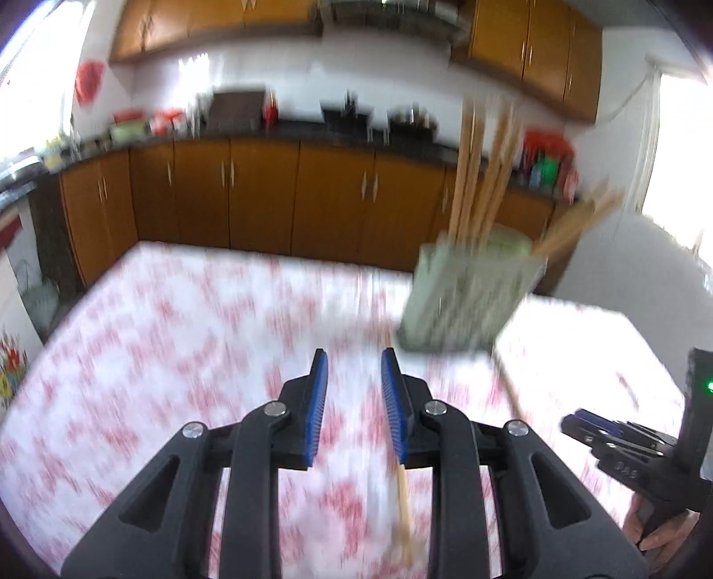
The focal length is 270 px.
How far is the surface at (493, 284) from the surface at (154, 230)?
1930 mm.
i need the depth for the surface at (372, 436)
218 mm.
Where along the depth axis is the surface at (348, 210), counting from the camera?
1427 mm.
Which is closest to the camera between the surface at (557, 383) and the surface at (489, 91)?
The surface at (557, 383).
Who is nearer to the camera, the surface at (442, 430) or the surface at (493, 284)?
The surface at (442, 430).
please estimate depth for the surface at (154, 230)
1435 mm.
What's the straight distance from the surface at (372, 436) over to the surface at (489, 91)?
2241 mm.
